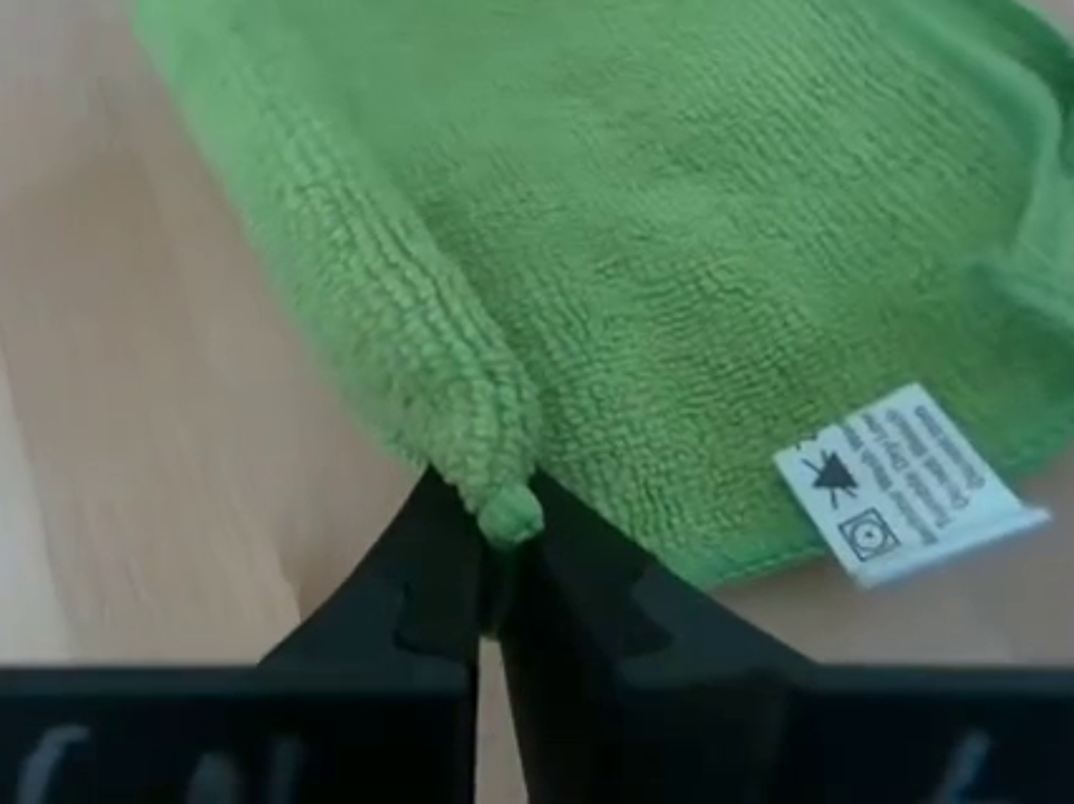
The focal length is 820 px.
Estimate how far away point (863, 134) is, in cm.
13.5
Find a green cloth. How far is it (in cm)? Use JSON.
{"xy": [681, 175], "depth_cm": 14.2}
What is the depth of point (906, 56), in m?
0.137
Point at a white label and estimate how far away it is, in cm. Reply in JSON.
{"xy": [906, 500], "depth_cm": 11.2}
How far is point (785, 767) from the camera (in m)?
0.038
